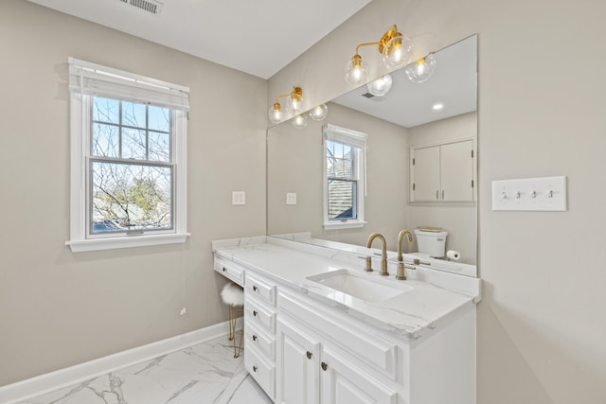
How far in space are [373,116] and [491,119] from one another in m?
0.70

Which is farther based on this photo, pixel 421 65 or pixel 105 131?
pixel 105 131

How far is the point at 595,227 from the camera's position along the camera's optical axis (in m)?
0.96

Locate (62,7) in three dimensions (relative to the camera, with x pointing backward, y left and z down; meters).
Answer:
(-1.81, 1.60, -1.30)

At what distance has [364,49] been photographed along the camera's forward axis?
5.91 ft

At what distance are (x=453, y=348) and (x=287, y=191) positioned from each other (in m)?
1.77

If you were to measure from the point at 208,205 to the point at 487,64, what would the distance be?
2182 mm

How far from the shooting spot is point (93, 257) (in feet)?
6.48

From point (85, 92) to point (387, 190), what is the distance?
7.12 feet

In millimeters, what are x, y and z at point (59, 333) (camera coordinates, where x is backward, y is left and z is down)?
(-1860, 1670, 901)

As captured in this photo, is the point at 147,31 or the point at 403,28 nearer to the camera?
the point at 403,28

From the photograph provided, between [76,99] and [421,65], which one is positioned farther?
[76,99]

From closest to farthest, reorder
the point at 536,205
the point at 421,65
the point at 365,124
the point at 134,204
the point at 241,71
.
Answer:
the point at 536,205 < the point at 421,65 < the point at 365,124 < the point at 134,204 < the point at 241,71

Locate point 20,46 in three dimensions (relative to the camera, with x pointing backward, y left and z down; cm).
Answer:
(-173, 180, -99)

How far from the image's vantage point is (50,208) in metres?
1.82

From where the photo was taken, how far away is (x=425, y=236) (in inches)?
58.2

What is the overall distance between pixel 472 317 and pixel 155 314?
7.35 feet

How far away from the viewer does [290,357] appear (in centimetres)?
144

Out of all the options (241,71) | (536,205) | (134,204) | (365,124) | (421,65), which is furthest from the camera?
(241,71)

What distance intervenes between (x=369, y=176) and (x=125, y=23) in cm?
207

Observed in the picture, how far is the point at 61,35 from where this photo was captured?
1850mm

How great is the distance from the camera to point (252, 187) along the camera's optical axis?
272 centimetres

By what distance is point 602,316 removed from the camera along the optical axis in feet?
3.10
